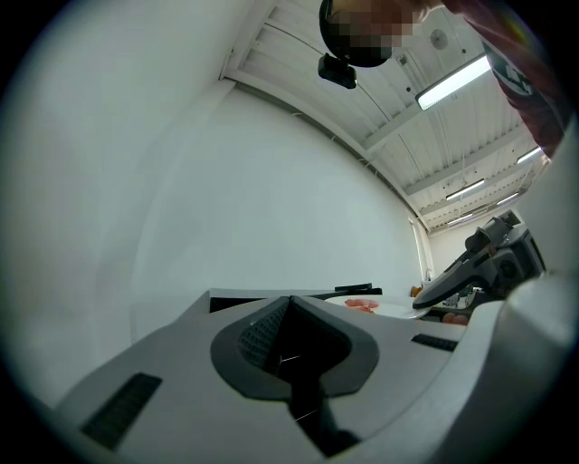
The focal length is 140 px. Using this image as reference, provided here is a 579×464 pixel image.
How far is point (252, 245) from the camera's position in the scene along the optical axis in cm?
62.6

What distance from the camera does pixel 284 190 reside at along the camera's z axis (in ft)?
2.745

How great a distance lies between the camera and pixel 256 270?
59.7cm

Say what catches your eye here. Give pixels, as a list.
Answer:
- shrimp plate (366, 307)

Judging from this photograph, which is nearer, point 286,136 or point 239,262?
point 239,262

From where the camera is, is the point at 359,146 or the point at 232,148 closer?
the point at 232,148

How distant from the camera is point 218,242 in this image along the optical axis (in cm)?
54.9

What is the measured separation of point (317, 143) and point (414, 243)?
2.742 m

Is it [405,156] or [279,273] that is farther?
[405,156]

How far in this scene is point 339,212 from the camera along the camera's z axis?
1.072 m

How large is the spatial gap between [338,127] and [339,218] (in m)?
1.187

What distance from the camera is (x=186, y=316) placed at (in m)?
0.386

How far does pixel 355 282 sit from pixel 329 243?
1.222 ft

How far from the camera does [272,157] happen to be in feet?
2.900

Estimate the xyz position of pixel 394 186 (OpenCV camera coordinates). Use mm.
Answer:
(2078, -857, 2203)

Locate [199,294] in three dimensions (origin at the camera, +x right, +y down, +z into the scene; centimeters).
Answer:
(-34.2, 25.0, 44.5)

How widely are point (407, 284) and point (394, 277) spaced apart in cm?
53.0

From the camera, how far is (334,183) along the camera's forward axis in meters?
1.178
